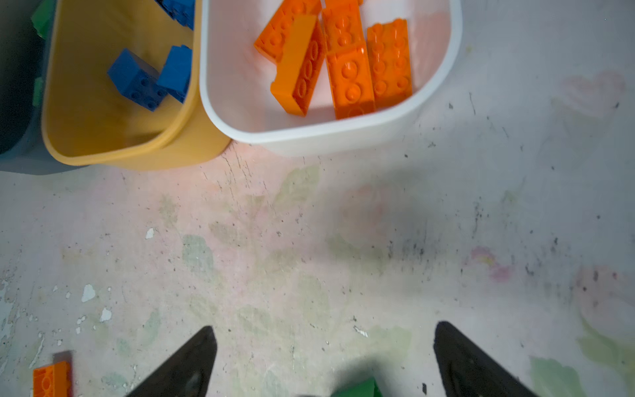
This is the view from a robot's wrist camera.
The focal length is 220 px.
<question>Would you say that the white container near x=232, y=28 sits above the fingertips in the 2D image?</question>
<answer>yes</answer>
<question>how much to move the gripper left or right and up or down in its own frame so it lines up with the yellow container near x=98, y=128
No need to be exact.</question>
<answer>left 0.23 m; up 0.05 m</answer>
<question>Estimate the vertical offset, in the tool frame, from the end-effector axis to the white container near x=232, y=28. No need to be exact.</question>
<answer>up 0.13 m</answer>
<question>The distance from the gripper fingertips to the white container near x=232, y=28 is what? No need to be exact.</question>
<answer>0.22 m</answer>
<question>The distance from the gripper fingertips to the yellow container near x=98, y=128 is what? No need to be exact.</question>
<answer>0.29 m</answer>
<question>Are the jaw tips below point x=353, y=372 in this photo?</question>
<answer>no</answer>
